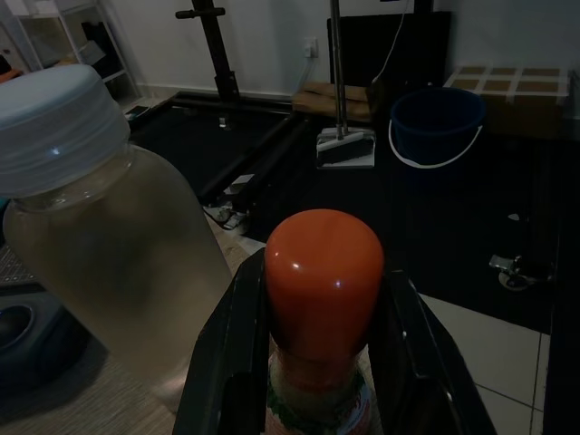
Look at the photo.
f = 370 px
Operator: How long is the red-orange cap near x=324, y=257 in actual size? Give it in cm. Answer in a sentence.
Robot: The real-world length of the red-orange cap near x=324, y=257 comes to approximately 3.5 cm.
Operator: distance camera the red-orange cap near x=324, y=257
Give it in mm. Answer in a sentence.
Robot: The range from the camera to the red-orange cap near x=324, y=257 is 74 mm.
